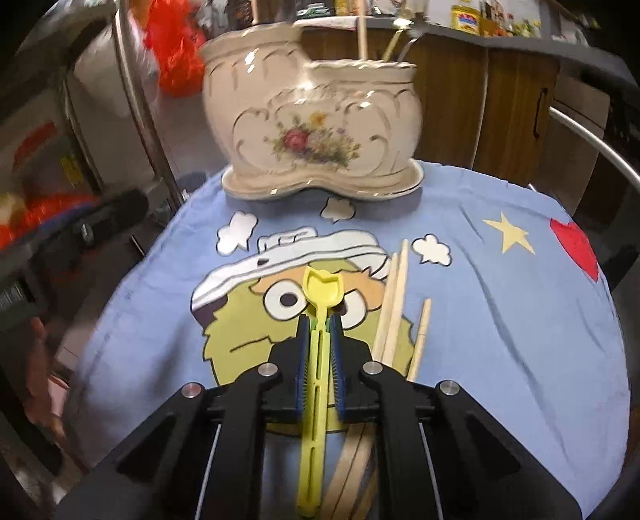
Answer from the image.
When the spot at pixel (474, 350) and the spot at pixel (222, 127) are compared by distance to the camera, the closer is the spot at pixel (474, 350).
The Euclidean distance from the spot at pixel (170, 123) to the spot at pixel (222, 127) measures 0.871 metres.
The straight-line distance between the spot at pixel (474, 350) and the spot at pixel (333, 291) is 0.090 metres.
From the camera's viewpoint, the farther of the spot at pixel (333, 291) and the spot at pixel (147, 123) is the spot at pixel (147, 123).
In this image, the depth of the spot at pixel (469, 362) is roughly 0.107 metres.
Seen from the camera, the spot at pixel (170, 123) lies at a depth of 0.716 metres.
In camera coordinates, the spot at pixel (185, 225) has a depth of 0.204 metres.
